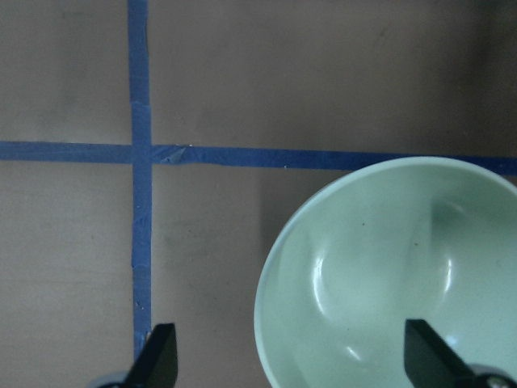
[request] Looking at the gripper, is the green bowl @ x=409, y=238 off to its left or its right? Reply in plain English.
[reply] Relative to the end effector, the green bowl falls on the right.
[request] What distance along the pointing axis separates the jaws from the green bowl in cm? Reply in plain English.
[reply] The along-axis distance from the fingertips to the green bowl works out to 4.7 cm.
